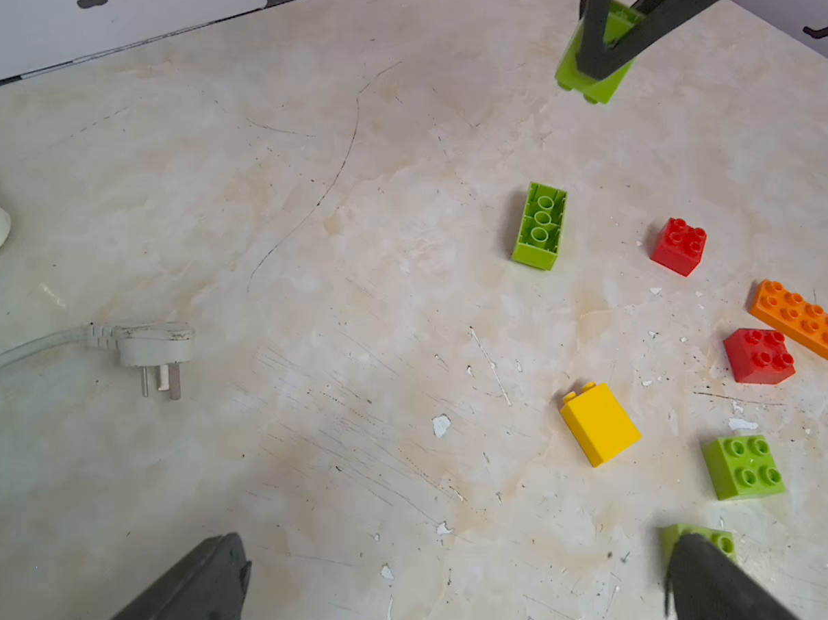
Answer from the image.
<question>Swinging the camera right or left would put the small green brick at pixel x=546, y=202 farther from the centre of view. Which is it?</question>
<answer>left</answer>
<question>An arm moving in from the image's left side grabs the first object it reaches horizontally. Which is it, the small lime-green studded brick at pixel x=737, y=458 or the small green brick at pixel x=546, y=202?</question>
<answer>the small green brick</answer>
